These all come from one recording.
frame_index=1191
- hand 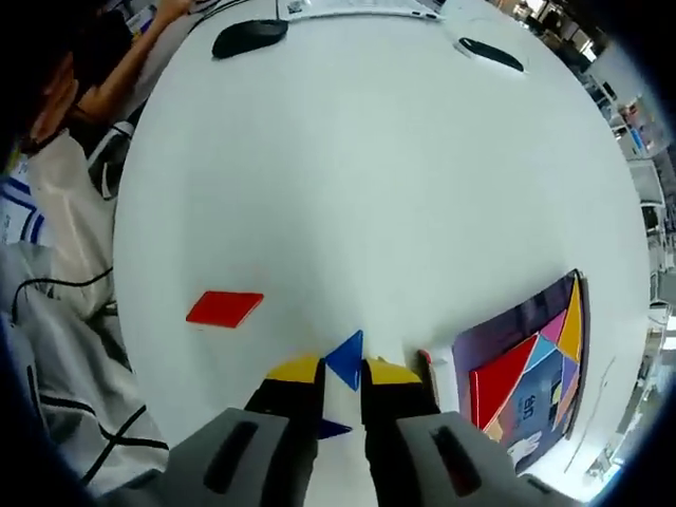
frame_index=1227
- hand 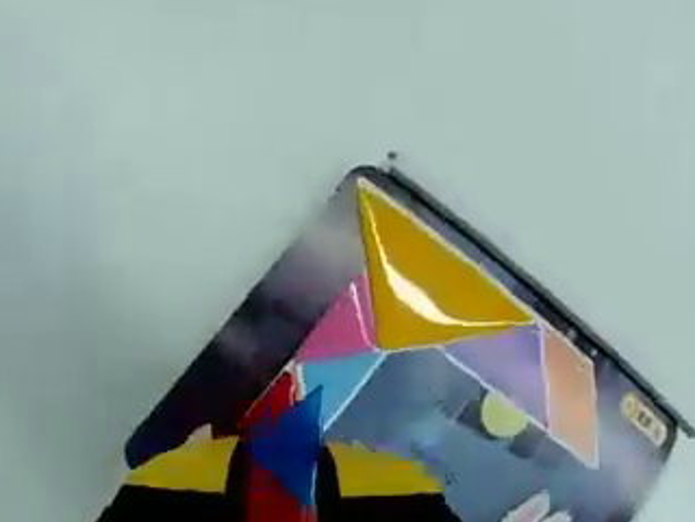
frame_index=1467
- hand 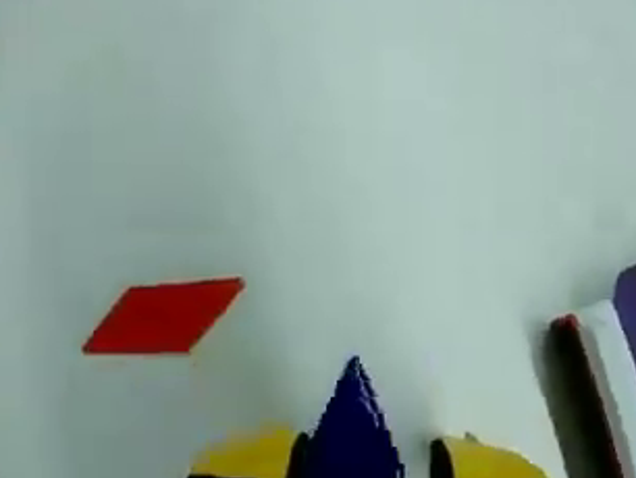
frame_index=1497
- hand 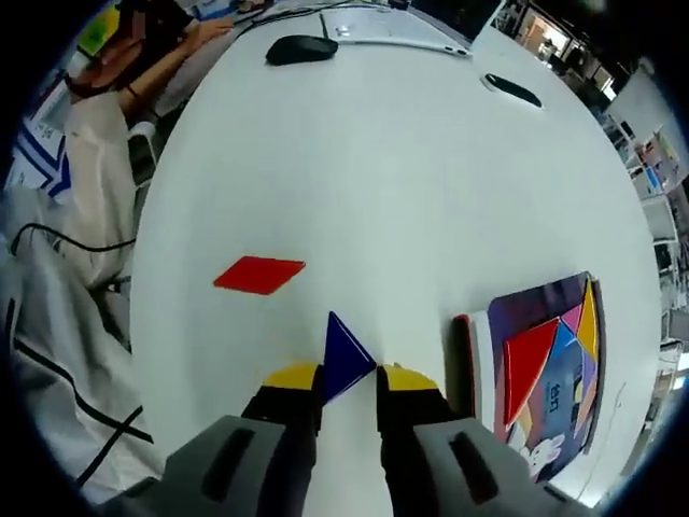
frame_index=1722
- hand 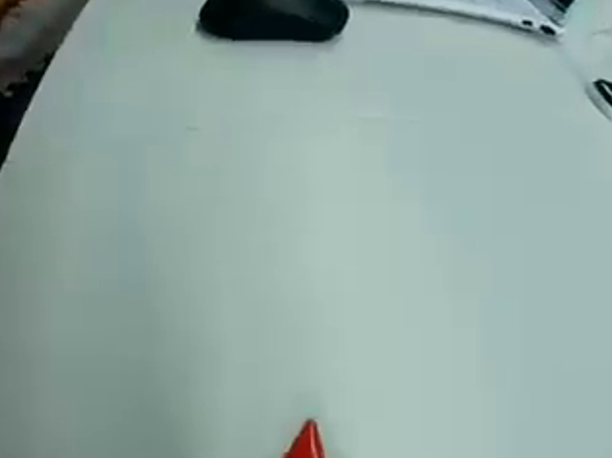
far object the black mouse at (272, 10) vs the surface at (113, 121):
the black mouse at (272, 10)
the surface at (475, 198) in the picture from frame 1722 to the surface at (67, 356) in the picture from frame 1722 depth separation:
2.4 inches
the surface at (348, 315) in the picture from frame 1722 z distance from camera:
5.9 inches
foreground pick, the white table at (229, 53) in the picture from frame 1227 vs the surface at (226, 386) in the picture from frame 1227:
the surface at (226, 386) in the picture from frame 1227
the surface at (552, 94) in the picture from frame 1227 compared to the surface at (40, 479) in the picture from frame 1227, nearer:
the surface at (40, 479) in the picture from frame 1227
